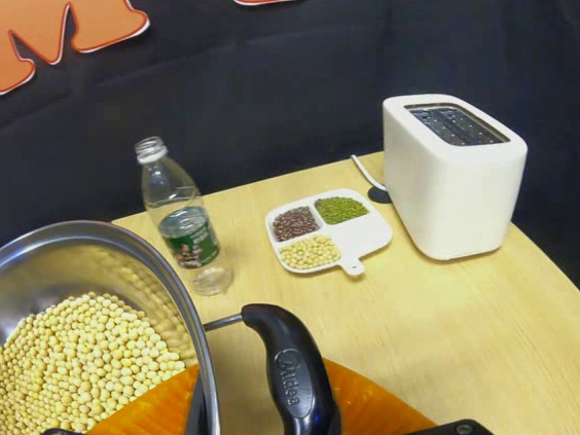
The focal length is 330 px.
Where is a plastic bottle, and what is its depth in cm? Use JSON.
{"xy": [172, 197], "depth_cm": 31.4}
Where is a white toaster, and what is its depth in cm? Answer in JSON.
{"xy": [455, 156], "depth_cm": 26.0}
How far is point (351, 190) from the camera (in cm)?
48.7
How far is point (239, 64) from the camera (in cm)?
54.1
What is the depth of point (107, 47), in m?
0.470
